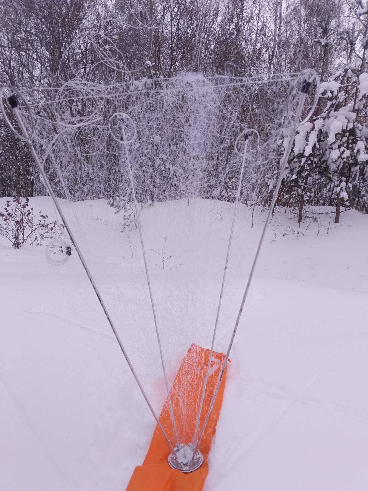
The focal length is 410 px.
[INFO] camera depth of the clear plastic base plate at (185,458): 1.1 m
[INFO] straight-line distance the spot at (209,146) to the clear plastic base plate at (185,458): 0.9 m
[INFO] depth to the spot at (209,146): 1.4 m
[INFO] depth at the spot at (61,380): 1.4 m
